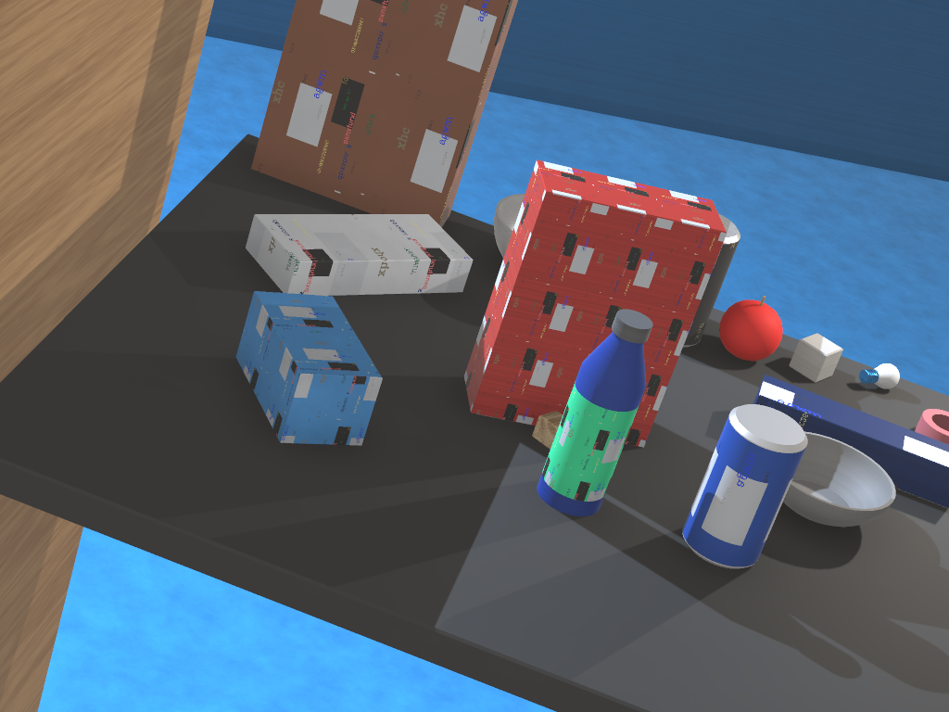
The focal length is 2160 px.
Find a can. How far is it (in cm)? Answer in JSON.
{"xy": [744, 486], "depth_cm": 170.9}
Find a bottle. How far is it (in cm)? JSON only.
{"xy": [597, 419], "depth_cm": 170.9}
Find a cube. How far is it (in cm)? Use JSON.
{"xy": [816, 357], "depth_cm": 208.6}
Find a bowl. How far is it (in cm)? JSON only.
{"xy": [839, 485], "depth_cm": 190.9}
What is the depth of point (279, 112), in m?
2.108
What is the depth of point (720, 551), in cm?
173.8
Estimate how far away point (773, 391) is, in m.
1.962
